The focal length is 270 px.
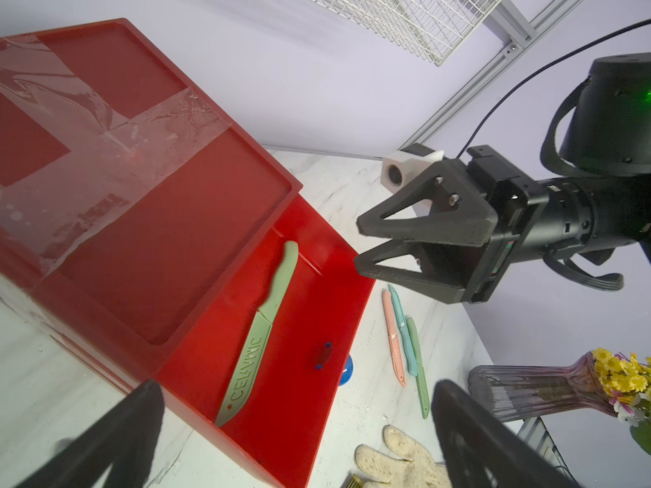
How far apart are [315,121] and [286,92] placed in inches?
4.65

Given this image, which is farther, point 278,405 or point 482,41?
point 482,41

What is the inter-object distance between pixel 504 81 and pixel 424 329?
585 millimetres

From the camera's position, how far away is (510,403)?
23.06 inches

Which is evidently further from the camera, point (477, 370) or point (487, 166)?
point (477, 370)

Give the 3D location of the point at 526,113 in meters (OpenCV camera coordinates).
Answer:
(0.459, -0.282, 0.673)

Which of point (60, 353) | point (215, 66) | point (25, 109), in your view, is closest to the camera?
point (25, 109)

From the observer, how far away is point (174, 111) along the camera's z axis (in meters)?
0.201

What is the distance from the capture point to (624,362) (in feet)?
1.471

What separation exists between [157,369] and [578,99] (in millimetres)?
306

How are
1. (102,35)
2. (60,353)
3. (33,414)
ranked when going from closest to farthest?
1. (102,35)
2. (33,414)
3. (60,353)

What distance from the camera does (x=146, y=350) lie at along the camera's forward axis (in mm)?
134

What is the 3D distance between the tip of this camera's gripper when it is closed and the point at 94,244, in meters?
0.134

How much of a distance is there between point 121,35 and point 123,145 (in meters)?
0.105

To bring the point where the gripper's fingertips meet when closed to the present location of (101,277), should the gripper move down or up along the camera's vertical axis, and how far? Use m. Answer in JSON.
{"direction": "up", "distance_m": 0.033}

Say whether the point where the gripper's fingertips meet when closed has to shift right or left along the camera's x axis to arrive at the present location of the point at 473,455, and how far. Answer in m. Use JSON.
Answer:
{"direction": "right", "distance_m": 0.049}

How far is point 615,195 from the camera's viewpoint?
203 millimetres

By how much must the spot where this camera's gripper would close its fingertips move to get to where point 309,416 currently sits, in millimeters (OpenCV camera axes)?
(-4, 63, 96)

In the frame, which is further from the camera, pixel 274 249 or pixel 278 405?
pixel 274 249

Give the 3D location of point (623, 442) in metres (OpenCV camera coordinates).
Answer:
(0.619, 0.390, 0.636)

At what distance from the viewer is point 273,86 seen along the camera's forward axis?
1.594ft

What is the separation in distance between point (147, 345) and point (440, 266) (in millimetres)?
205

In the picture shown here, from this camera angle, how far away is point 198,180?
19.2cm

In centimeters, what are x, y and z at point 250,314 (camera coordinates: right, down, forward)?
(-7.0, 6.1, 24.8)

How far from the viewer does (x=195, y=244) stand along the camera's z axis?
0.173m

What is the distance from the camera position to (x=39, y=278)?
0.391ft

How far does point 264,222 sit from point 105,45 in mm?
171
